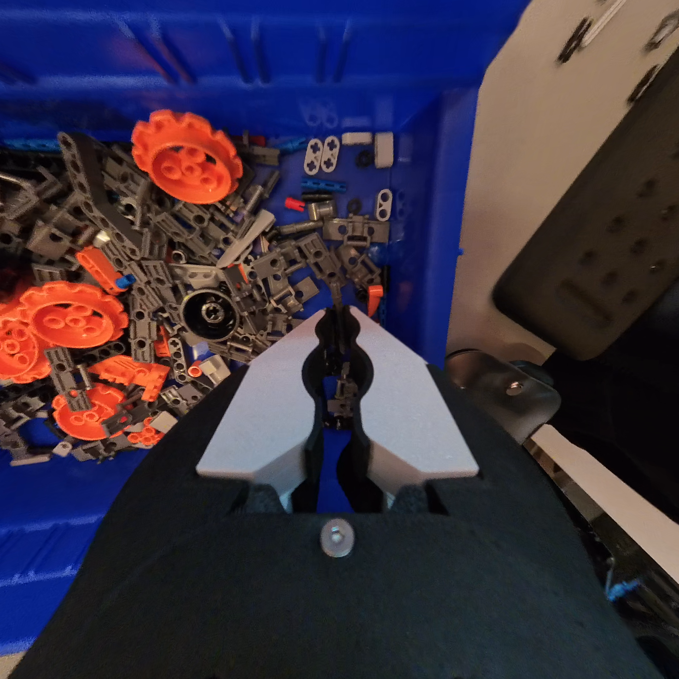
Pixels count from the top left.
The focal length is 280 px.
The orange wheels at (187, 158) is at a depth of 12 centimeters.
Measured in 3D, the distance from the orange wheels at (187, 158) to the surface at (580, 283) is 23 centimeters.
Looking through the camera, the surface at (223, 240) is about 15 centimeters away.
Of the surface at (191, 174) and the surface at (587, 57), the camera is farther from the surface at (587, 57).
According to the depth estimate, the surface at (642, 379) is 20 centimeters from the camera.
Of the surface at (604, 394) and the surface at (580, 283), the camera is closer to the surface at (580, 283).
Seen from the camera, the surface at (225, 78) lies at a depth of 9 centimeters.
